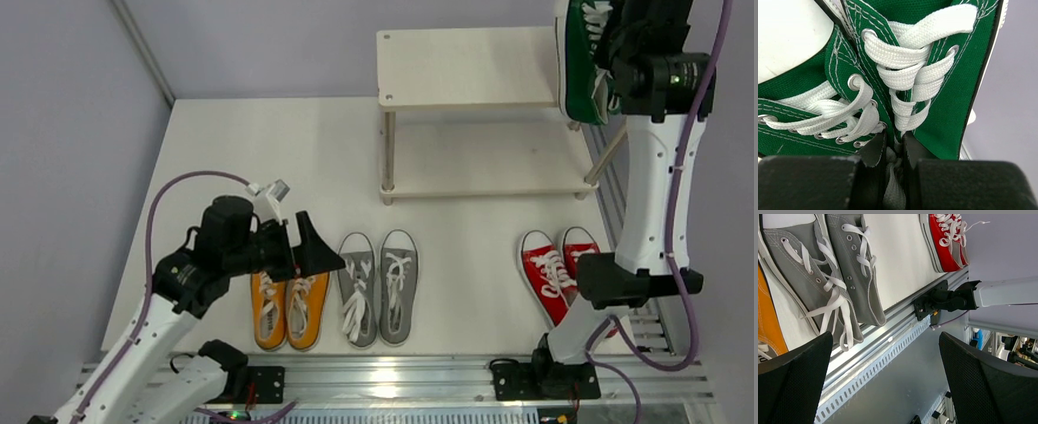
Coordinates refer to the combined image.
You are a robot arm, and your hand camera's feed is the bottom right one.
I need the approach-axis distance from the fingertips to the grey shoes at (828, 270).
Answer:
13.6 centimetres
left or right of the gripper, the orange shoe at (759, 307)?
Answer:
Left
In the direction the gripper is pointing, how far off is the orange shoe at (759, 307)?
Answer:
6.5 centimetres
